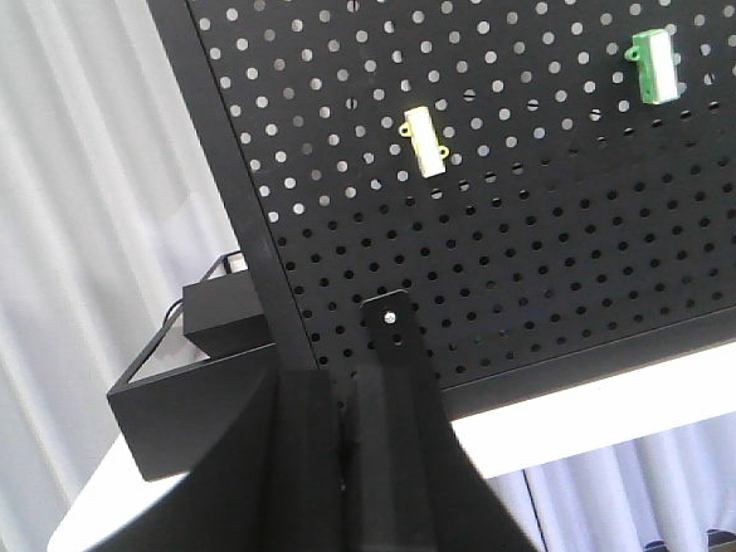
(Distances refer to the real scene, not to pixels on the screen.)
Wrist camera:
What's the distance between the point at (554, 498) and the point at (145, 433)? Around 0.975 m
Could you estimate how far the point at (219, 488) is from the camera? Around 0.076 m
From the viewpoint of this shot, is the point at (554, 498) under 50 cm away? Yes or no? No
